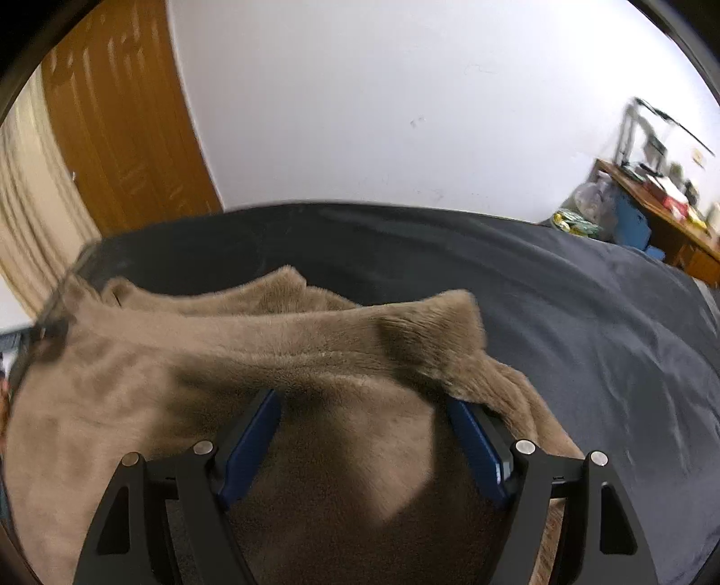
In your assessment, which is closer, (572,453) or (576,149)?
(572,453)

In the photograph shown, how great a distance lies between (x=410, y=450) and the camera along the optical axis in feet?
0.311

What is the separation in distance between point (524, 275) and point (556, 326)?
47 mm

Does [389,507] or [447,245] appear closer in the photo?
[389,507]

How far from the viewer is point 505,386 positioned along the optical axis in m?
0.092

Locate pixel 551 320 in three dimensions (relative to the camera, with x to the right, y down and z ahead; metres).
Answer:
(0.122, 0.001, 0.157)

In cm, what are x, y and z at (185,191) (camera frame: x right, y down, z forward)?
(-104.7, -73.9, 125.4)

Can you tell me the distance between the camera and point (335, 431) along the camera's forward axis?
0.323 feet

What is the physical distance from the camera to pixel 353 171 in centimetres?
131.1

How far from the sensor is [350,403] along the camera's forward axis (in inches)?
4.02

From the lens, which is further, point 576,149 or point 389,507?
point 576,149

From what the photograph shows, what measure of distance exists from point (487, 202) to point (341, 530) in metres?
1.518

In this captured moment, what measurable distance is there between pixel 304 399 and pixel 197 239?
22.2 cm

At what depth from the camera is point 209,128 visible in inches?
44.75

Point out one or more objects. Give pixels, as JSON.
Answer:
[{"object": "cluttered wooden desk", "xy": [652, 203]}, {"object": "beige curtain", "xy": [32, 216]}, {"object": "dark sheet", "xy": [584, 315]}, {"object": "wooden door", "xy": [122, 126]}, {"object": "garment", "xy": [225, 360]}]

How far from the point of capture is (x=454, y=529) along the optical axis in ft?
0.244

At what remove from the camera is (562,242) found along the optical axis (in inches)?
7.96

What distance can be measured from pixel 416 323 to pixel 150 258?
10.72 inches
